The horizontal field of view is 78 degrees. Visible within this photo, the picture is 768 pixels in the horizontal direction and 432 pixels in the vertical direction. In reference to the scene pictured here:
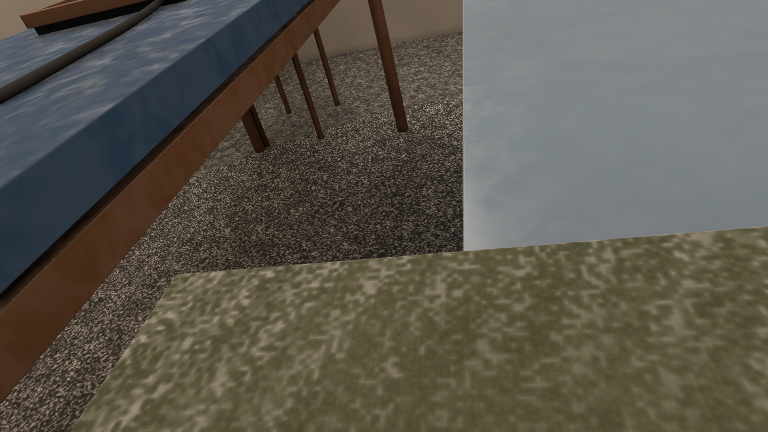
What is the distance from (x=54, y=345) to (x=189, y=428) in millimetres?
1754

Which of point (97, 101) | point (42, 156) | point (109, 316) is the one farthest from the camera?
point (109, 316)

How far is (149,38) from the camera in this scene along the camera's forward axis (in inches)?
29.23

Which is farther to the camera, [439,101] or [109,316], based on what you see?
[439,101]

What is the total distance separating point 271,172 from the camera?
222.2cm

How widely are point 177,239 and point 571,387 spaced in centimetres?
198.9

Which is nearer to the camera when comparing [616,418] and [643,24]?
[616,418]

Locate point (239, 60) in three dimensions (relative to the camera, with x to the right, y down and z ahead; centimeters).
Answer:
(-21.7, -23.4, 71.8)

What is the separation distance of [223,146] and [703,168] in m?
2.521

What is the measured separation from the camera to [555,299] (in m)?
0.173

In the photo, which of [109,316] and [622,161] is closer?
[622,161]

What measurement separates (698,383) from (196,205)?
2.192m

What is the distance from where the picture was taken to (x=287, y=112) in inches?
109.41

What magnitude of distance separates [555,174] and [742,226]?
5.51 inches

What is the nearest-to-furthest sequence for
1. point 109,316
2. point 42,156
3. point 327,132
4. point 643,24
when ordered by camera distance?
point 42,156 < point 643,24 < point 109,316 < point 327,132

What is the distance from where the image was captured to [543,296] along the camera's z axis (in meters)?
0.175

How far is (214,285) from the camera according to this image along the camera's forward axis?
0.225 m

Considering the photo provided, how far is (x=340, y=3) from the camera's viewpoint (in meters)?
3.348

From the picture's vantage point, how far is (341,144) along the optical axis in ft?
7.541

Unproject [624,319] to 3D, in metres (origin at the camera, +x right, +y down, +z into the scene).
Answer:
(0.080, 0.035, 0.160)

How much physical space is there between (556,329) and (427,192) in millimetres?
1642

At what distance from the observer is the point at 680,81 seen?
0.504 metres

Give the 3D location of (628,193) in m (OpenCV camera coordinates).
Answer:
(0.192, -0.018, 0.376)
